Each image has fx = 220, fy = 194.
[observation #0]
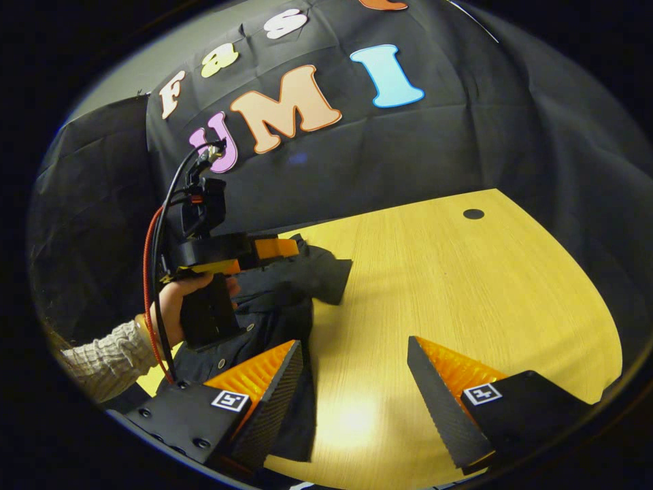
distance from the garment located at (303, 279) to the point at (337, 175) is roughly 0.49 m
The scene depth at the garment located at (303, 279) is 0.44 m.
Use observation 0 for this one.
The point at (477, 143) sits 0.52 m from the camera.
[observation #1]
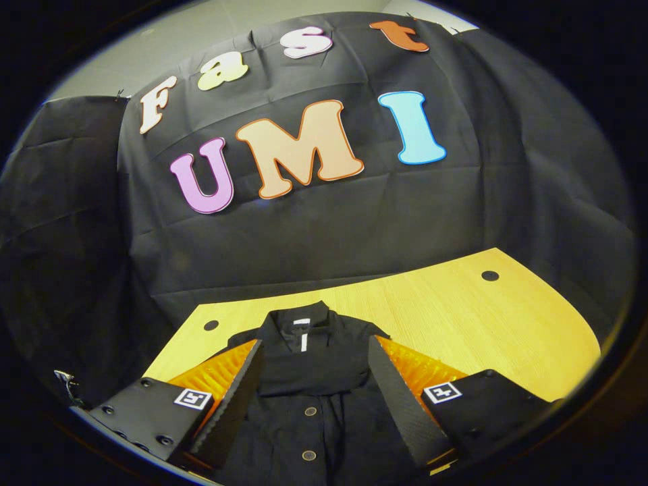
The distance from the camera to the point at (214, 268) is 0.83 m.
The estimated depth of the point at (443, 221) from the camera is 0.69 m.
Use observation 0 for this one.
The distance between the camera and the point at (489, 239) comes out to 0.38 m.
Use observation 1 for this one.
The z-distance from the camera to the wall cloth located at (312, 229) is 0.76 m.
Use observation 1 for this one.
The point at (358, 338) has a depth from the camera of 0.41 m.
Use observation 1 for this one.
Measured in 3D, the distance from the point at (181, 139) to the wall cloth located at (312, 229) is 0.69 m.
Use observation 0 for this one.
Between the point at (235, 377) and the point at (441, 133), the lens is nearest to the point at (235, 377).
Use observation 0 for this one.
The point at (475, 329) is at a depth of 0.23 m.
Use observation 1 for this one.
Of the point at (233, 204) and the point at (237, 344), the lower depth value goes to the point at (237, 344).
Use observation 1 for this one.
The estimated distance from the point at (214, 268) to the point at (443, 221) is 0.89 m.
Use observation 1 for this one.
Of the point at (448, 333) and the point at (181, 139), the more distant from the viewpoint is the point at (181, 139).
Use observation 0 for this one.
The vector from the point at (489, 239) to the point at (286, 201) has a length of 0.73 m.
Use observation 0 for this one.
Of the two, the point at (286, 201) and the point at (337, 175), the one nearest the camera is the point at (337, 175).
